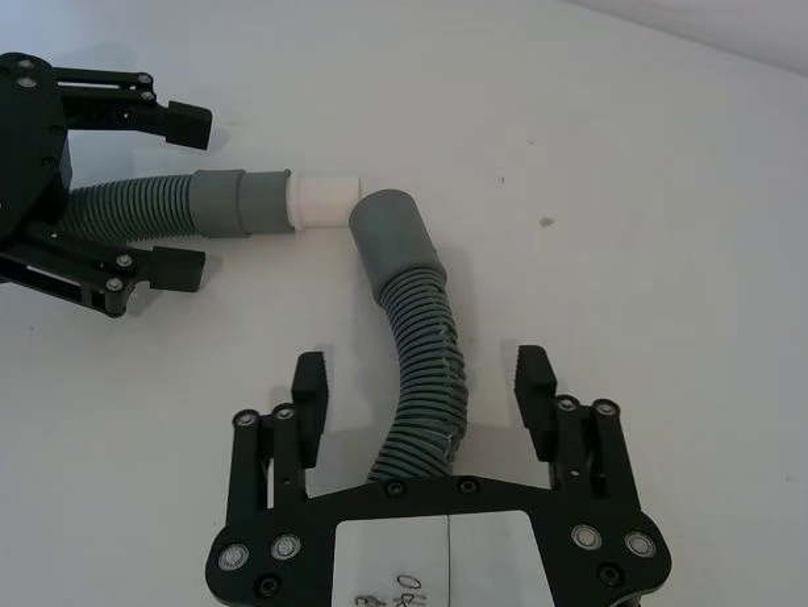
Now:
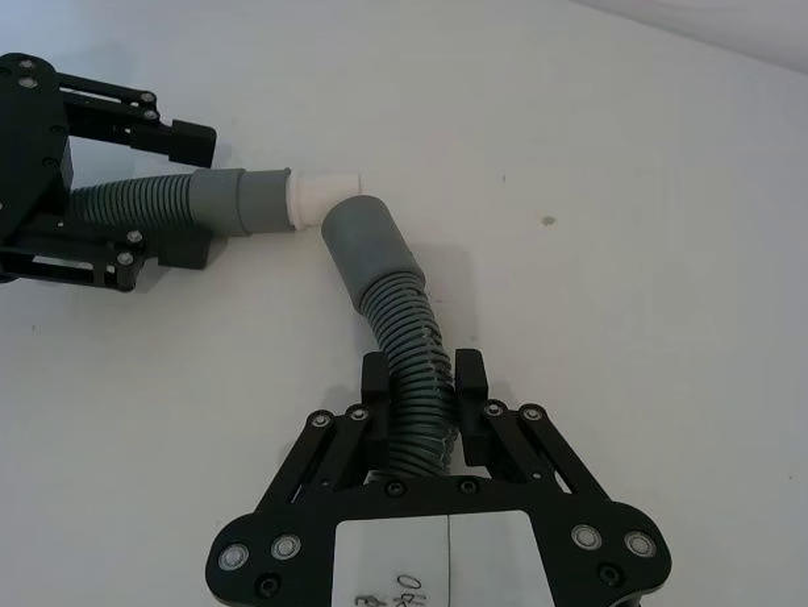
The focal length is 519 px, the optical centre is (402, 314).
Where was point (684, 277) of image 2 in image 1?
[683, 278]
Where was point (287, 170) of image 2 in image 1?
[287, 171]
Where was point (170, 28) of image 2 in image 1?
[168, 28]
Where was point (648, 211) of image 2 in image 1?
[646, 212]
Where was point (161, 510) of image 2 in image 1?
[162, 511]
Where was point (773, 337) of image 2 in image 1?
[770, 338]
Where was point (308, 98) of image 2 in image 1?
[307, 98]
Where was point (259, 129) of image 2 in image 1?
[259, 130]
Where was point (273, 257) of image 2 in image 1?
[273, 258]
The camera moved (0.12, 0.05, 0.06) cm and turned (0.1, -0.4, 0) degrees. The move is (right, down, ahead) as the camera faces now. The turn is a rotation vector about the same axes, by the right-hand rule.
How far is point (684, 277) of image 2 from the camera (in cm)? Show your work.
Match in image 1: (683, 278)
Lens distortion: small
Without the rotation = (683, 278) rotated by (-0.1, 0.4, 0) degrees = (688, 279)
Disparity in x = 688 - 684 = 4 px, too small to triangulate
Estimated depth ~ 17.6 cm
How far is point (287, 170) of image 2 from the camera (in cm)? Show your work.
Match in image 1: (287, 171)
Lens distortion: small
Without the rotation = (287, 171) rotated by (-0.1, 0.4, 0) degrees = (291, 172)
Disparity in x = 291 - 287 = 4 px, too small to triangulate
Estimated depth ~ 18.1 cm
